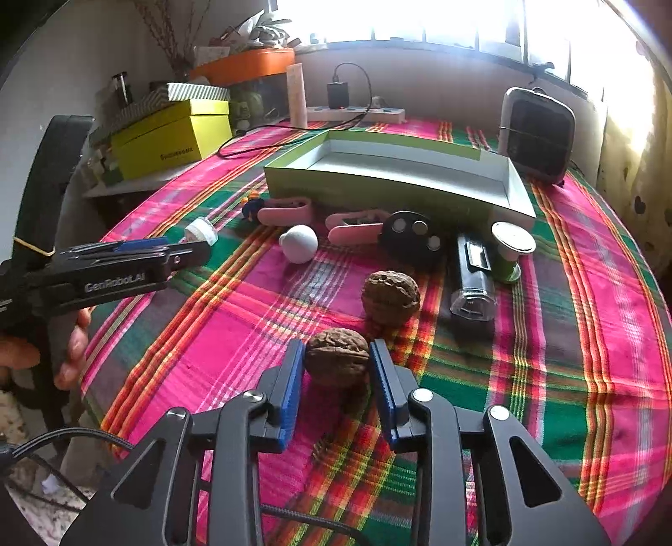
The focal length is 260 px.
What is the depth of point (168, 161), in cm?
41.2
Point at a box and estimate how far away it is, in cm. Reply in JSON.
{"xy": [183, 133], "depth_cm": 36.9}
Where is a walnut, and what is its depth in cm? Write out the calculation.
Pixel: (337, 353)
Endpoints: (305, 352), (367, 361)
Size in pixels = √((367 - 305)² + (361 - 352)²) = 63 px
Physical size ≈ 2.7 cm
Distance = focal length × physical size / size in pixels = 260 × 2.7 / 63 = 11.1 cm
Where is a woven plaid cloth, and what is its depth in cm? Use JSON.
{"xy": [178, 332], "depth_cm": 14.5}
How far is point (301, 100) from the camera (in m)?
0.414
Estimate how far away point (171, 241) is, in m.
0.221
